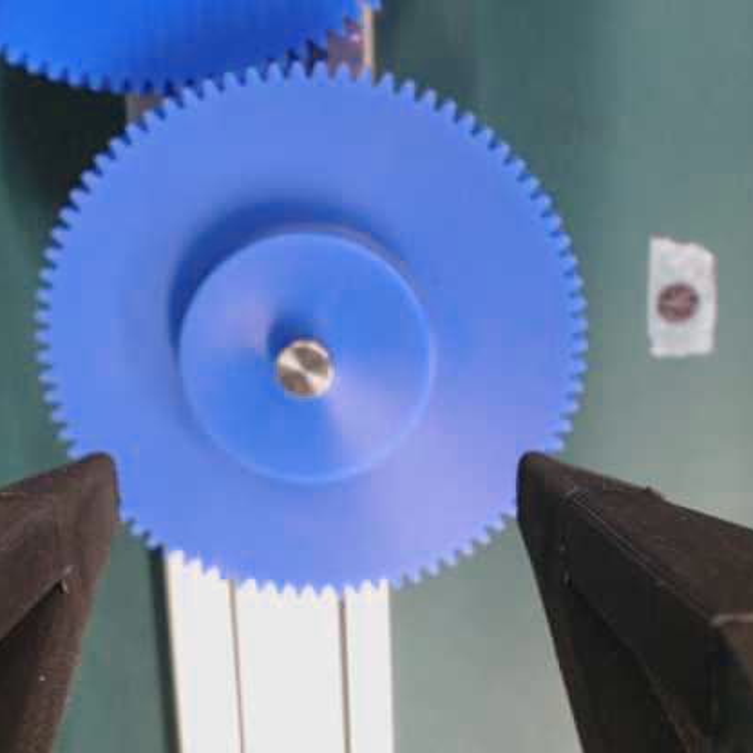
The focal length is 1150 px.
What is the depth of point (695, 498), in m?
0.34
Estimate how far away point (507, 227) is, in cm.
25.5
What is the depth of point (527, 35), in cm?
30.8
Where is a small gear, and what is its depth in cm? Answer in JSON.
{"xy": [480, 364], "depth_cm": 26.3}
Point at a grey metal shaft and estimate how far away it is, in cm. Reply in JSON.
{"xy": [303, 368], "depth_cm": 25.0}
